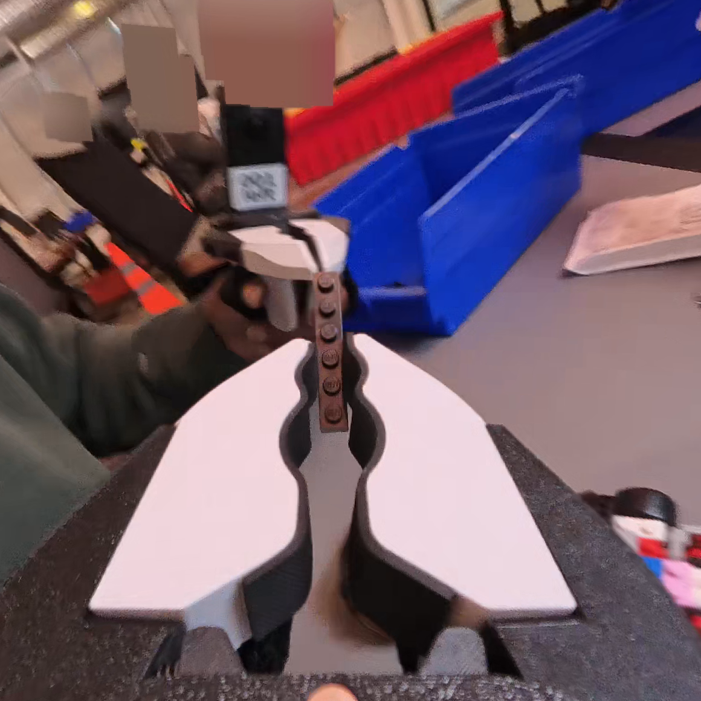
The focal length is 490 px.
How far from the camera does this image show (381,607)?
71 millimetres

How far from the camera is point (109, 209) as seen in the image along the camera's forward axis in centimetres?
105.7

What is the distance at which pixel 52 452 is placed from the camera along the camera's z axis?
0.323m

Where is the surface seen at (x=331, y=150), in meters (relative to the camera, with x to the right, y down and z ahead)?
(-0.037, -0.342, 0.863)

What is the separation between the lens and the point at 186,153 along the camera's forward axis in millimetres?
2516

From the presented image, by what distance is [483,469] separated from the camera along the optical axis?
8.5 centimetres

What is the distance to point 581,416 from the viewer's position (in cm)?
27.5

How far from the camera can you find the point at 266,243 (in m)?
0.262

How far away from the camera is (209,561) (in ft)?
0.220

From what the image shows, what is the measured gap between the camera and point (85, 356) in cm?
44.4
